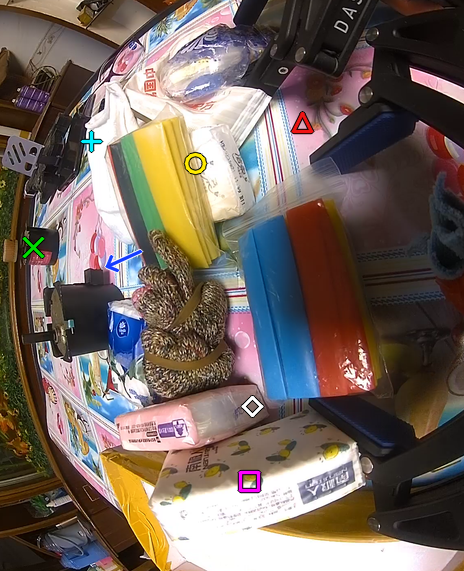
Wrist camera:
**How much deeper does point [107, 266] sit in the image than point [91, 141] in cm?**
6.3

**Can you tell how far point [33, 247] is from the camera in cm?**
27.7

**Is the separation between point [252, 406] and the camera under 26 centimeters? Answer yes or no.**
Yes.

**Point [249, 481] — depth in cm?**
6.1

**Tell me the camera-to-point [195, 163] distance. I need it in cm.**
11.1

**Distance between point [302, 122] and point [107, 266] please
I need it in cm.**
20.3

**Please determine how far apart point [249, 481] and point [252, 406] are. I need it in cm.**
5.7

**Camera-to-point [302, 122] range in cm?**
11.3

